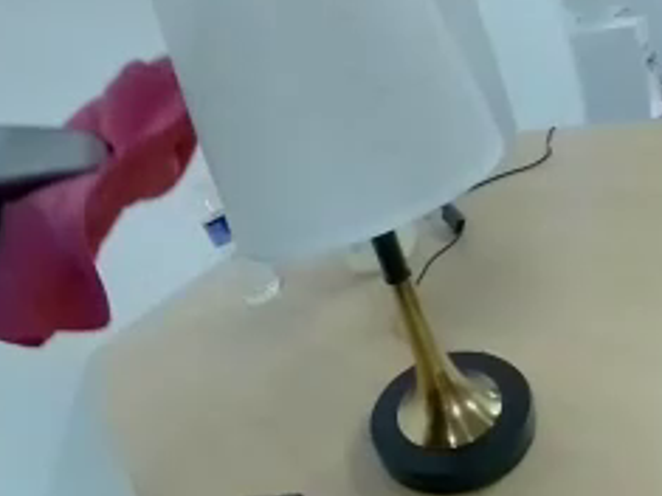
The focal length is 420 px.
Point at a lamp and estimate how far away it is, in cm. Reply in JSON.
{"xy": [336, 105], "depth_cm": 15.9}
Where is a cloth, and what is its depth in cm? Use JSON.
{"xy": [43, 291], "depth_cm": 18.2}
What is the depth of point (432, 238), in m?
0.634
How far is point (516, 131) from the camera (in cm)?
124.9
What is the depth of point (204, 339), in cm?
67.6
